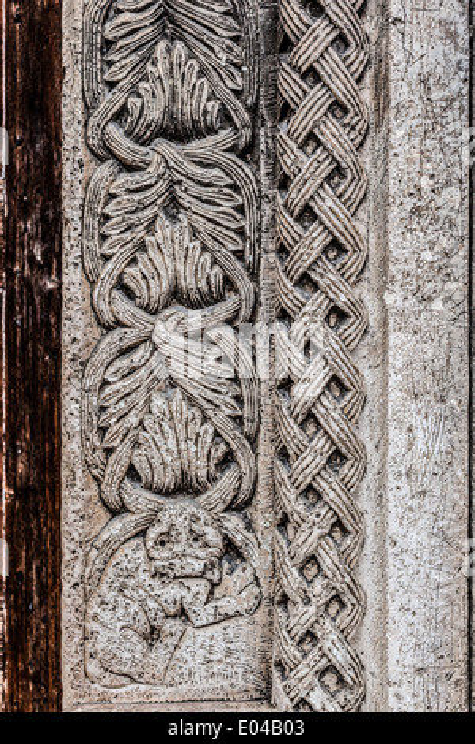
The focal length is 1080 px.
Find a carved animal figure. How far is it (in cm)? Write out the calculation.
Pixel: (163, 595)
Edges: (91, 678), (220, 529)
Size in pixels = sqrt((220 - 91)**2 + (678 - 529)**2) = 197 px
Actual size ~ 22.0 cm
Distance = focal length * actual size / size in pixels = 1080 * 22.0 / 197 = 120.6 cm
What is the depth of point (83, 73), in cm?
120.4
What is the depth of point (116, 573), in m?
1.203
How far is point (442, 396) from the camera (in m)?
1.176
